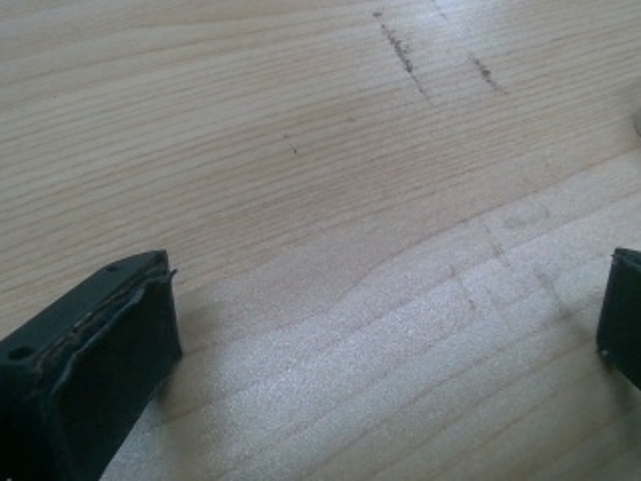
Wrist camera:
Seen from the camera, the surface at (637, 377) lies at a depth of 7.1 centimeters.
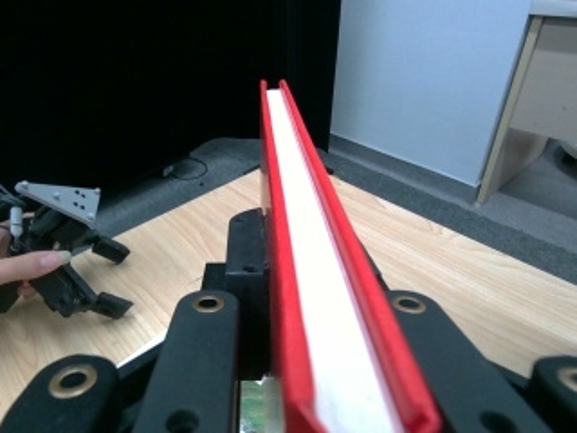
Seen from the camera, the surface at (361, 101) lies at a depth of 177.7 centimeters.
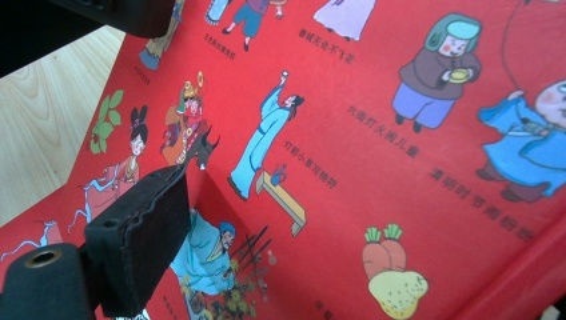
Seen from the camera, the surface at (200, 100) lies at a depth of 9.2 centimeters.
